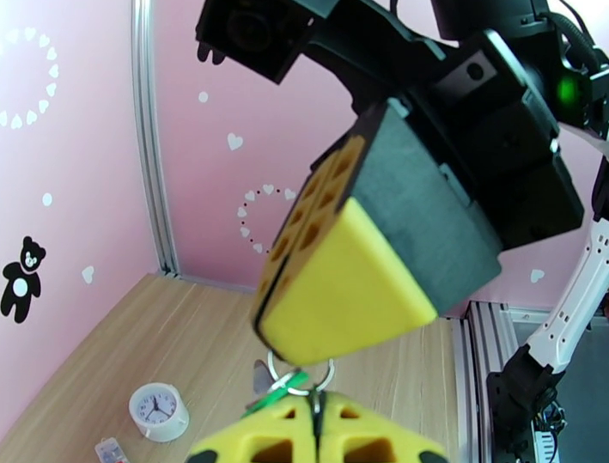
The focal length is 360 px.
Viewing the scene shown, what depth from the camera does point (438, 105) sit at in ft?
0.345

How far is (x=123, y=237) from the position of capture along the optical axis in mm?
731

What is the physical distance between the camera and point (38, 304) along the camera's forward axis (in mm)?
491

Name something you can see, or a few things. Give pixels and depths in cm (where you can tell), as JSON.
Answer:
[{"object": "keyring", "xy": [329, 377]}, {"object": "small white clock", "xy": [159, 410], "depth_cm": 44.6}]

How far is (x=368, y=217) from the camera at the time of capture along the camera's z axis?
0.246 feet

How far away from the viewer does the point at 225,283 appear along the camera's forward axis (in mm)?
885

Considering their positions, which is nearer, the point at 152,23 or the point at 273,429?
the point at 273,429

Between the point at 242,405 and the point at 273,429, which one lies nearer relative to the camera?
the point at 273,429

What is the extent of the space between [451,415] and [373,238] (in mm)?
520

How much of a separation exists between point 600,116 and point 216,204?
748 mm

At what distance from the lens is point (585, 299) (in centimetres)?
31.8

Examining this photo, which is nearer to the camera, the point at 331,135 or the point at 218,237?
the point at 331,135

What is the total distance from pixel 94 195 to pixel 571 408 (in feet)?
3.198

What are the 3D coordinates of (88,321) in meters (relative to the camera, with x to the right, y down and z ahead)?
(-0.449, 0.186, 0.621)

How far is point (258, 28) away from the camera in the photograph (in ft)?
0.354

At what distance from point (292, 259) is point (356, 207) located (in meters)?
0.023

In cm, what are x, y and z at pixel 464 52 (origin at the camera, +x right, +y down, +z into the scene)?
(4.8, -5.4, 9.0)

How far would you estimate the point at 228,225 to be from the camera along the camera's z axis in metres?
0.807
